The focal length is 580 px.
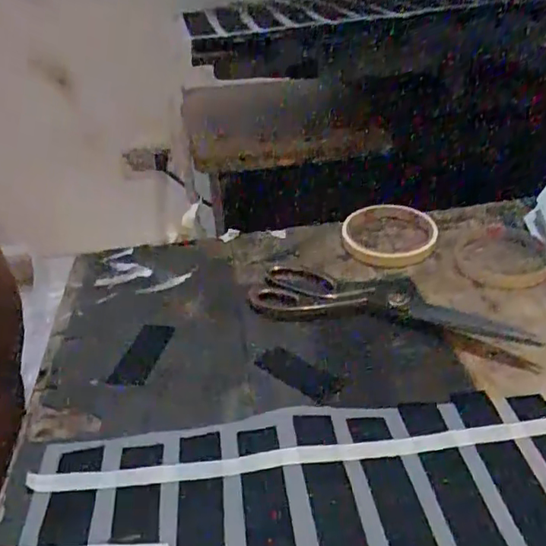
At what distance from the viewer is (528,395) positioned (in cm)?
39.1

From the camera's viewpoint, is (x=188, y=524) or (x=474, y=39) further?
(x=474, y=39)

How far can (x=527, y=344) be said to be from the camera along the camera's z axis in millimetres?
417

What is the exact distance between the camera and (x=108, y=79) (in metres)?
0.744

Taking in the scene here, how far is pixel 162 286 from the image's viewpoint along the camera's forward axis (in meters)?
0.506

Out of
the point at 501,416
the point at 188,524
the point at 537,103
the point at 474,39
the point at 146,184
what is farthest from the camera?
the point at 146,184

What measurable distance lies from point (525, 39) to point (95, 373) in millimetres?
420

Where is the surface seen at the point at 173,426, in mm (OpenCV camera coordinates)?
(-65, 100, 374)

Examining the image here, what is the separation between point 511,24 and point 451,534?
0.360 metres

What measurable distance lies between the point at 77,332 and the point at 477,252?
13.93 inches

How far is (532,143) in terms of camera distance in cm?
55.6

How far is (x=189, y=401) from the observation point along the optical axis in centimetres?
39.6

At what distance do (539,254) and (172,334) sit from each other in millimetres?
332

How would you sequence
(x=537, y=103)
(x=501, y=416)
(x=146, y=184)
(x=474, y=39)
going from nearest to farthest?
(x=501, y=416), (x=474, y=39), (x=537, y=103), (x=146, y=184)

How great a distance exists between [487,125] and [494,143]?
0.027 metres

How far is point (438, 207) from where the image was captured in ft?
1.971

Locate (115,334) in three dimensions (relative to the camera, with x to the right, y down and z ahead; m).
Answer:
(-0.124, 0.048, 0.454)

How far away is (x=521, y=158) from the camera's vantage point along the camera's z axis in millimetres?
569

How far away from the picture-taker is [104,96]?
0.817 m

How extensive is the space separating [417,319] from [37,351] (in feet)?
2.765

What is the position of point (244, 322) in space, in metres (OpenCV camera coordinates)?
(-0.023, 0.039, 0.461)

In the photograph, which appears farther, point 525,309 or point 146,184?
point 146,184

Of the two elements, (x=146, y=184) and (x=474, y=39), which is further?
(x=146, y=184)
